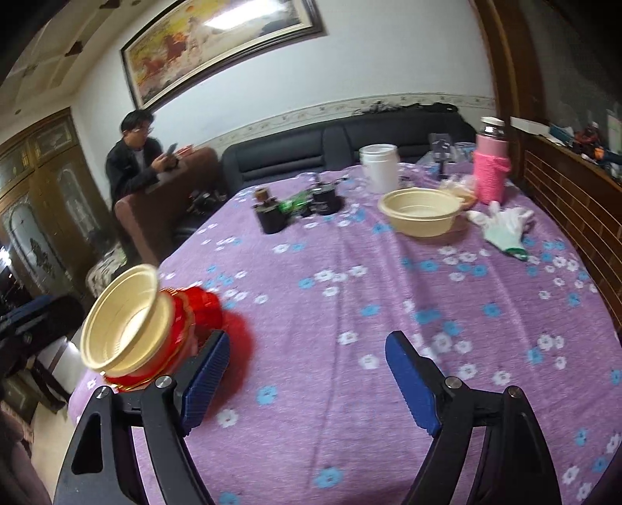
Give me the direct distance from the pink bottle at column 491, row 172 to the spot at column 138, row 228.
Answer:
~64.0 inches
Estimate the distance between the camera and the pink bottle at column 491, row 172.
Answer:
~13.5 inches
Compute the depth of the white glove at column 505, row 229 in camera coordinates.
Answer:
~11.7 inches
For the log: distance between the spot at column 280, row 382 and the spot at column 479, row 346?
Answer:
~8.9 inches
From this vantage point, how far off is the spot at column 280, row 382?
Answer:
~9.4 inches
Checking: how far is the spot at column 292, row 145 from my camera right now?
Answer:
~57.0 inches
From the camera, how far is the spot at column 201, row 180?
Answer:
~64.5 inches
